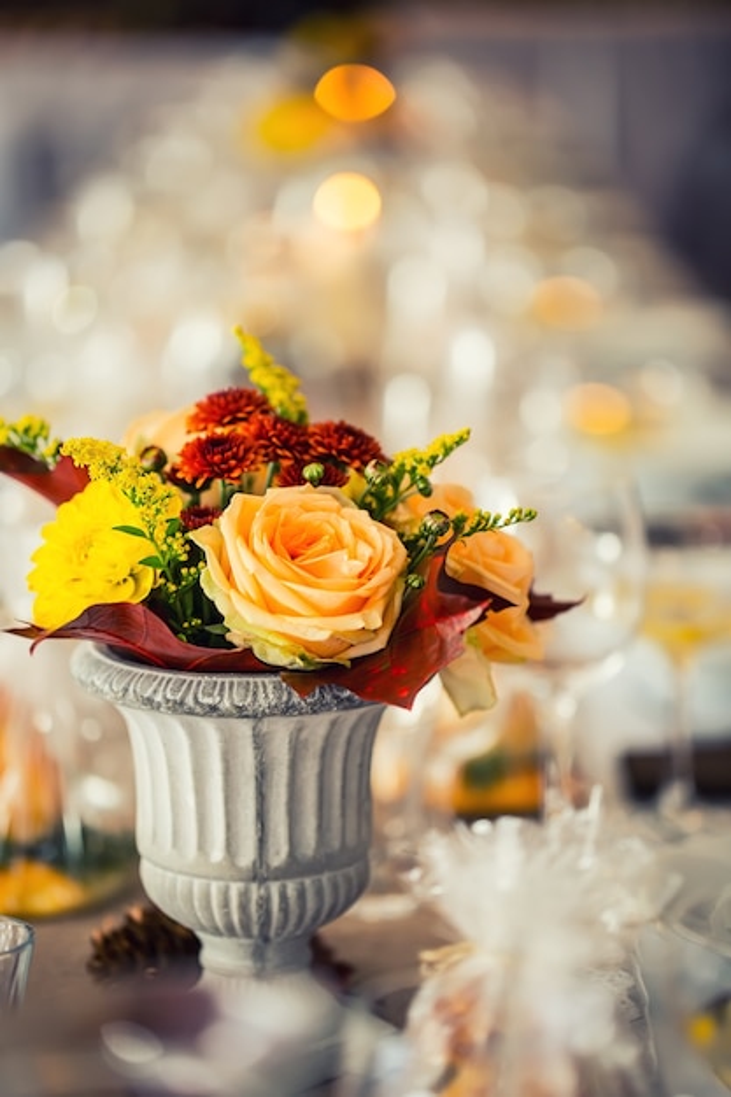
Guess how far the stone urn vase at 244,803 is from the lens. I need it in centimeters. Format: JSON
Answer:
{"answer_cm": 96.3}
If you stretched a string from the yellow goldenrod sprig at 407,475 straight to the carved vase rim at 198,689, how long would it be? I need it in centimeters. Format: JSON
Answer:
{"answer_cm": 12.4}
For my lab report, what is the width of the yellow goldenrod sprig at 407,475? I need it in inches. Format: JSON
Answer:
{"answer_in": 0.7}
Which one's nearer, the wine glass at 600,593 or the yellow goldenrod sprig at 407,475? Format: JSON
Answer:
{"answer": "yellow goldenrod sprig"}
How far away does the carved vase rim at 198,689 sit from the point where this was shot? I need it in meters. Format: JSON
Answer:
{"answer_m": 0.926}
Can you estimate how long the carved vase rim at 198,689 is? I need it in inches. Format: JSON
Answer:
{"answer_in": 4.3}
